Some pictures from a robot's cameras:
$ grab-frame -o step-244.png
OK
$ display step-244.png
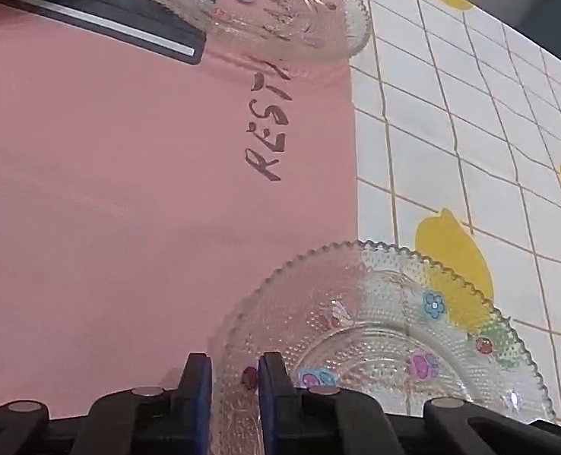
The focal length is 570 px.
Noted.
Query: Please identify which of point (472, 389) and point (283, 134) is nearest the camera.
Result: point (472, 389)
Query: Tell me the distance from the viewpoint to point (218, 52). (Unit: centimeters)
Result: 26.1
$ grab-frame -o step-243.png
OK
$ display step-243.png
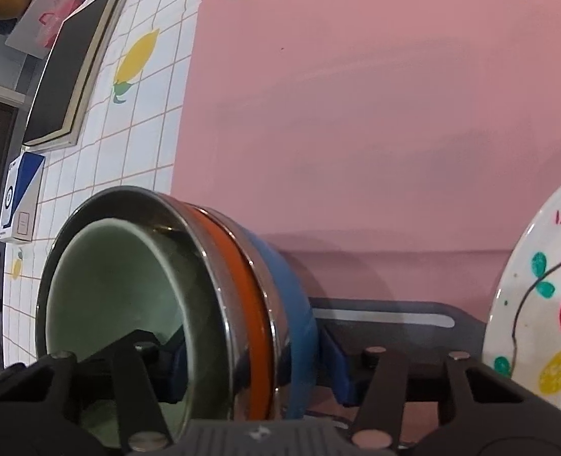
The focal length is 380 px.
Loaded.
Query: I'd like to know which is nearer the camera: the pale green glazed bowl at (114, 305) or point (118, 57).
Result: pale green glazed bowl at (114, 305)
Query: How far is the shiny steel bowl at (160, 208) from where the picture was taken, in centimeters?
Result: 11.3
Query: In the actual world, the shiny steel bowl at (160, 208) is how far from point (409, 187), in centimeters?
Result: 11.4
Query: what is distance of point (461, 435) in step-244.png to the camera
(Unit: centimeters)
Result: 8.5
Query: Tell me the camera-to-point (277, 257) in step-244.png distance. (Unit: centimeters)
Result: 21.0
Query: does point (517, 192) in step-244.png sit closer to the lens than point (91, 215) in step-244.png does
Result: No.
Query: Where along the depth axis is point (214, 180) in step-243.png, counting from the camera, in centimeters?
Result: 24.1
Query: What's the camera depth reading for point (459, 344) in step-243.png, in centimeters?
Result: 14.5
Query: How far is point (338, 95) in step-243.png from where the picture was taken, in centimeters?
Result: 20.0
